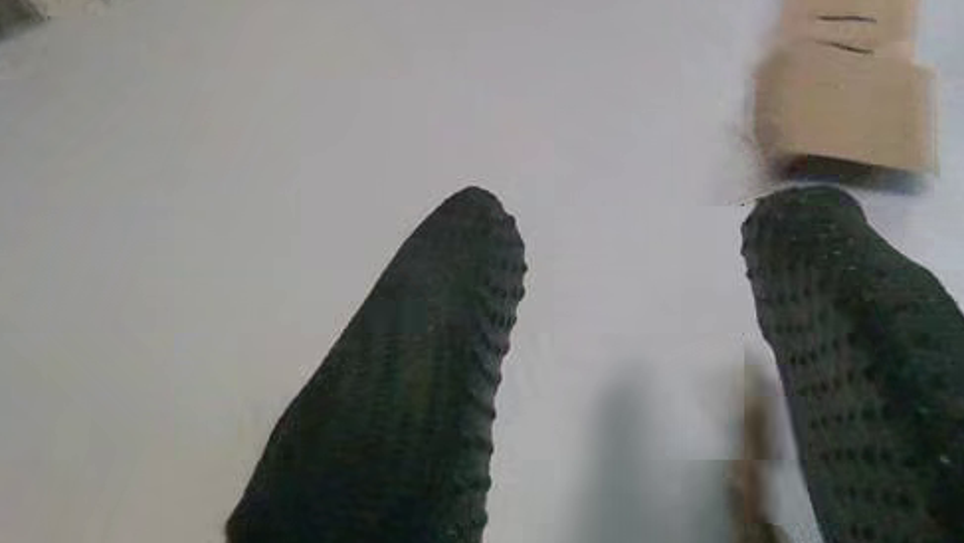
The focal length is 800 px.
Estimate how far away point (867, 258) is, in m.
0.074
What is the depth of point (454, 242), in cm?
8.2
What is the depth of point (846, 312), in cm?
7.2
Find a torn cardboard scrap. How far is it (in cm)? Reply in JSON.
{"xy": [842, 86], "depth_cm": 29.6}
